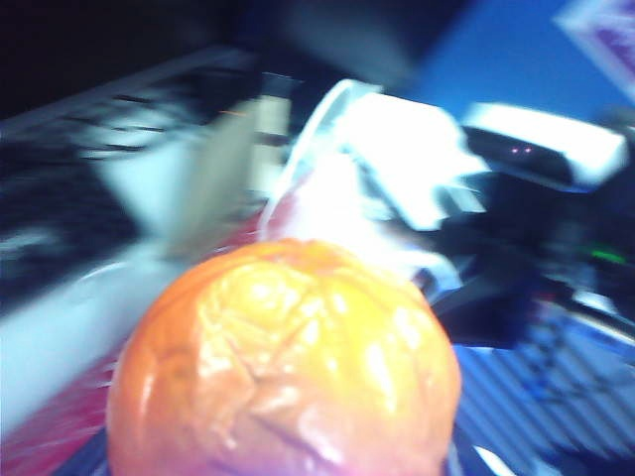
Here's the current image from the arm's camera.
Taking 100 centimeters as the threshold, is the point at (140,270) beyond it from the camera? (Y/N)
N
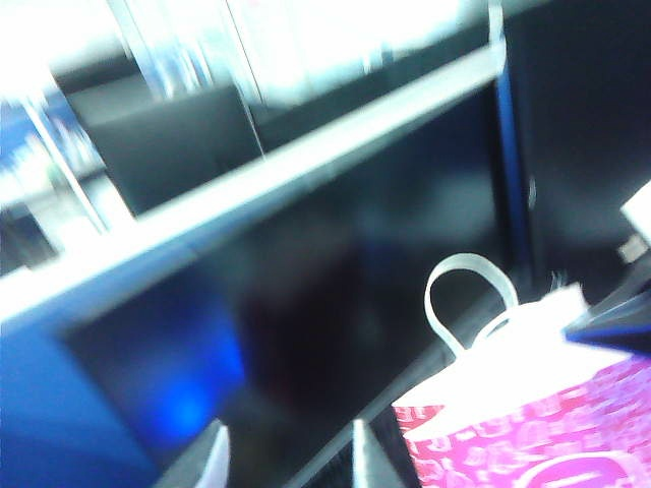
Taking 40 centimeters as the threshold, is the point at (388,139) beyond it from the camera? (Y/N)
Y
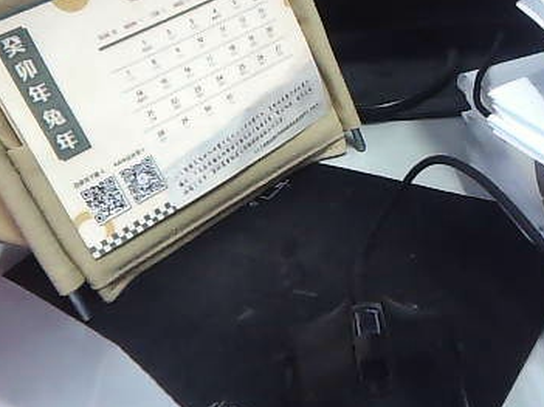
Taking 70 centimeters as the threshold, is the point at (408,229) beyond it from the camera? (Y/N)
N
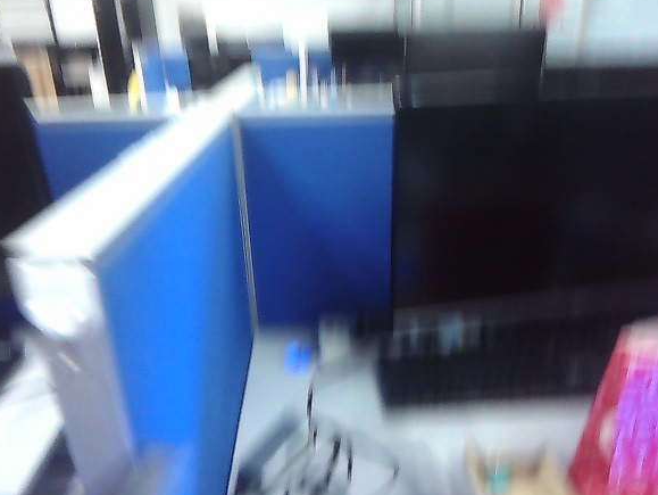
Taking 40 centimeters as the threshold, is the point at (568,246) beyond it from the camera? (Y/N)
Y
